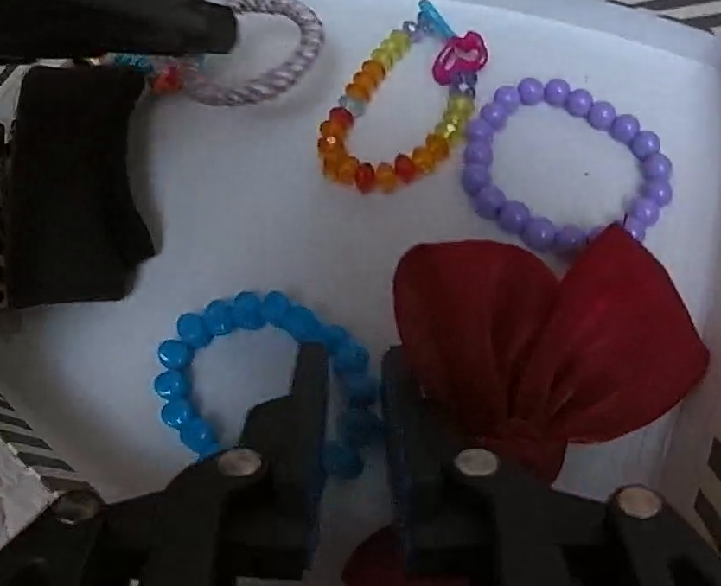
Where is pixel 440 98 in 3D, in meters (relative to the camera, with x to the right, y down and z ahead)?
(0.029, -0.068, 0.177)

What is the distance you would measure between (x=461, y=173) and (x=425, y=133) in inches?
0.82

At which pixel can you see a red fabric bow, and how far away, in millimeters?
[552,334], 113 millimeters

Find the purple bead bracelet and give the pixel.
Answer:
(570, 161)

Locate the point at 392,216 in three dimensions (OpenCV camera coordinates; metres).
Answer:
(0.010, -0.023, 0.161)

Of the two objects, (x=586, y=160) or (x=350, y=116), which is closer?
(x=586, y=160)

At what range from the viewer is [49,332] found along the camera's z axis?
0.561 ft

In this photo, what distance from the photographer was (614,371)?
112 millimetres

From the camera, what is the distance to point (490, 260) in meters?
0.113

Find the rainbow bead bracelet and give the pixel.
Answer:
(388,126)

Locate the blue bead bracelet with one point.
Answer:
(207, 359)

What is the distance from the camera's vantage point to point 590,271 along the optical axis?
11.8cm

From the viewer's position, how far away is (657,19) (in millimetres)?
156

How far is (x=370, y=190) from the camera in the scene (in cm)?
16.6

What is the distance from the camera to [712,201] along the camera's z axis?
0.454 ft

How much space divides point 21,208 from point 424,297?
13.9cm

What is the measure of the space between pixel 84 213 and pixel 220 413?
80 mm

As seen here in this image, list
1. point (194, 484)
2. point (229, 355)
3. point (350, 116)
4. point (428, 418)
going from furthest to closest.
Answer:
1. point (350, 116)
2. point (229, 355)
3. point (428, 418)
4. point (194, 484)

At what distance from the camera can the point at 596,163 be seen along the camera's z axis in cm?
15.4

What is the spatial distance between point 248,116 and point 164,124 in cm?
4.0

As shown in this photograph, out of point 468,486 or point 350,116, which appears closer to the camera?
point 468,486
